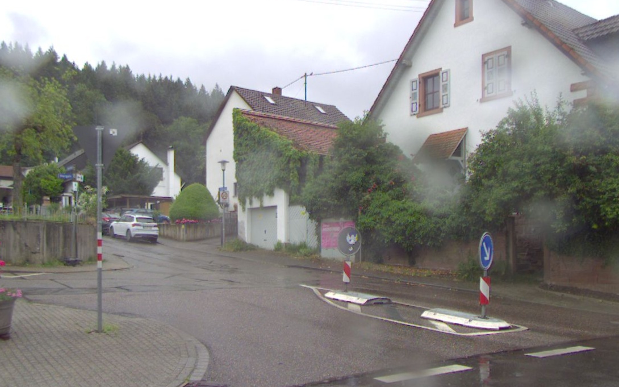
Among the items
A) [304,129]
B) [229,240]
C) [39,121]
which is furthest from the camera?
[304,129]

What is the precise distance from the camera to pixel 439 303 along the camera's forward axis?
1131 centimetres

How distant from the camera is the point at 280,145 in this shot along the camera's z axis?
88.5ft

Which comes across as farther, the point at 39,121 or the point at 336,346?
the point at 39,121

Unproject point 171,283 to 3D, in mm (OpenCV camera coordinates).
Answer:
(-3400, 2110, 13293)

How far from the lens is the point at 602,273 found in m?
16.7

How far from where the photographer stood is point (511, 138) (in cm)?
1729

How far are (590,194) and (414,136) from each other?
8.94m

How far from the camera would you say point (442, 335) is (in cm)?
1085

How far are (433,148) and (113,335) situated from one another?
16.4m

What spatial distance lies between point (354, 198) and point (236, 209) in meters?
9.64

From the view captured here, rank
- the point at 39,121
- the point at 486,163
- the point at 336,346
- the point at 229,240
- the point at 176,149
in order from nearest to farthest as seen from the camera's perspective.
the point at 336,346 < the point at 486,163 < the point at 39,121 < the point at 229,240 < the point at 176,149

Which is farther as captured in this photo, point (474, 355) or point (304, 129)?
point (304, 129)

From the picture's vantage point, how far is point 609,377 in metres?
16.0

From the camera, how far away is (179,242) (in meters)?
30.0

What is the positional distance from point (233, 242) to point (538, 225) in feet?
46.5

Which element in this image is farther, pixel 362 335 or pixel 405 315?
pixel 362 335

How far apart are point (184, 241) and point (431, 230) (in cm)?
1513

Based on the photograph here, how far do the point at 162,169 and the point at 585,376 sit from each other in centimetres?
4949

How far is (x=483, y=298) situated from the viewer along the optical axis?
35.6ft

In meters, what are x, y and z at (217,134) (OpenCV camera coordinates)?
(-6.89, -4.14, 41.19)

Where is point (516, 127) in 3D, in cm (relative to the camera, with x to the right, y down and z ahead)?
(584, -179, 1720)

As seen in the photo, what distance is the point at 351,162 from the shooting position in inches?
898
